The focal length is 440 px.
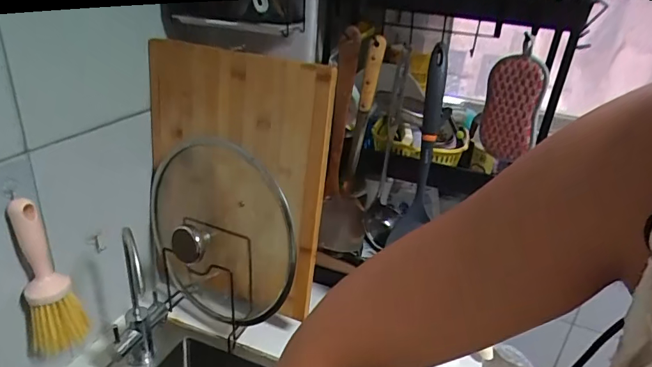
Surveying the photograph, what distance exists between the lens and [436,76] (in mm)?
634

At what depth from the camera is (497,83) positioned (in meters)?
0.648

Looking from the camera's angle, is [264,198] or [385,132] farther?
[385,132]

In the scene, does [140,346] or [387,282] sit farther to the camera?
[140,346]

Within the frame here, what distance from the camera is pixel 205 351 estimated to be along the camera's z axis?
749 millimetres

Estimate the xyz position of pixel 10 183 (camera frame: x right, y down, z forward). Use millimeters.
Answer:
(-380, 0, 532)

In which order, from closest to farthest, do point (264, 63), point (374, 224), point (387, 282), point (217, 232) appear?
point (387, 282)
point (264, 63)
point (217, 232)
point (374, 224)

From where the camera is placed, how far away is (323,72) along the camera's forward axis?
23.75 inches

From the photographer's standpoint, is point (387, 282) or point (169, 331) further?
point (169, 331)

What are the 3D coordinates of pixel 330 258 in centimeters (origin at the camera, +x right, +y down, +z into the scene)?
(0.8, 14.5, 85.3)

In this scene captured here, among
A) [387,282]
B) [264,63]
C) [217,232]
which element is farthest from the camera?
[217,232]

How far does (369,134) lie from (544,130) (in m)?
0.277

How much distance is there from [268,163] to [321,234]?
16.8 centimetres

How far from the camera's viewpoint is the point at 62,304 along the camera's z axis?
0.566 m

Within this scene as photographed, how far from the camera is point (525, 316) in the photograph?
0.237 metres

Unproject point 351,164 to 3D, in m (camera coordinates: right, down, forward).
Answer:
(0.050, -0.037, 0.857)

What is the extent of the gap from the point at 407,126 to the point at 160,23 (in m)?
0.428

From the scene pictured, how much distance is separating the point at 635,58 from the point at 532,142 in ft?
1.376

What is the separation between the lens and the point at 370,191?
0.896 meters

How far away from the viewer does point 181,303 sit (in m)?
0.790

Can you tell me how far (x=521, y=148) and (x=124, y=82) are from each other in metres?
0.626

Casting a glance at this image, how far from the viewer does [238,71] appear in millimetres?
631

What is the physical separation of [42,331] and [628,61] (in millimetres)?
1080
